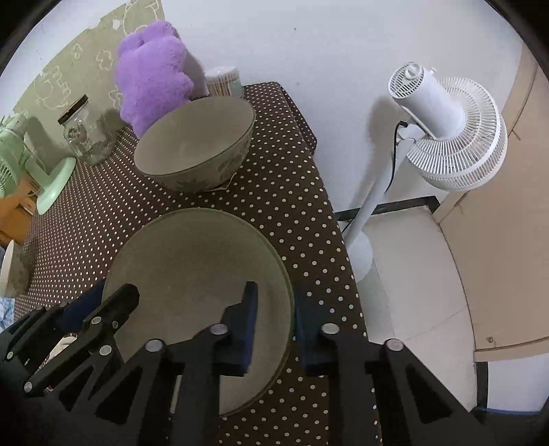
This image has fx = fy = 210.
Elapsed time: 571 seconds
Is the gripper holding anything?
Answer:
The gripper doesn't clearly appear to be holding anything, though its black fingers are over the table in front of a round bowl.
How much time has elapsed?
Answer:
The elapsed time is 571 seconds.
In terms of distance to the camera, which is greater: the point at (267, 133) or the large grey-green bowl at (199, 274)?
Answer:
The point at (267, 133).
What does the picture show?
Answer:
The picture shows black gripper parts over a dark polka-dot tablecloth with grey-green bowls, a purple plush-looking object and a glass jar, with a white fan standing beside the table.
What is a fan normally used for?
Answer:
A fan is normally used to move air and keep people cool.
